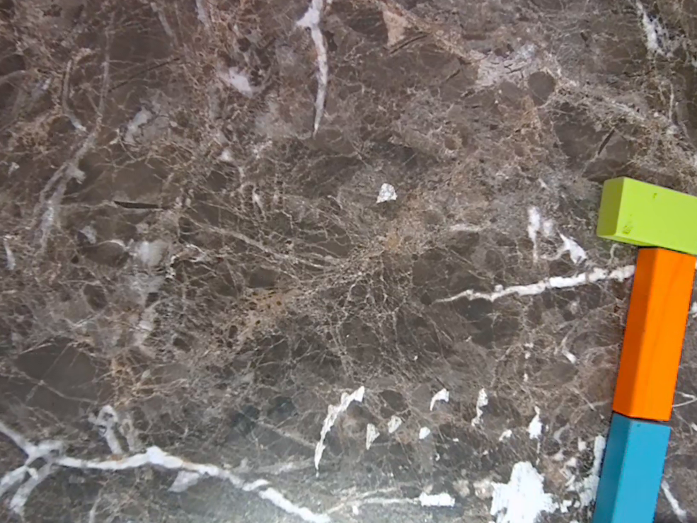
[INFO] measured depth of the surface at column 518, row 24: 10 in
[INFO] the surface at column 695, row 54 observed depth: 11 in
[INFO] the surface at column 486, row 250 z distance from camera: 10 in
[INFO] sensor-to-surface at column 612, row 355 distance: 11 in
[INFO] the surface at column 486, row 250 → the surface at column 695, row 54 length: 7 in
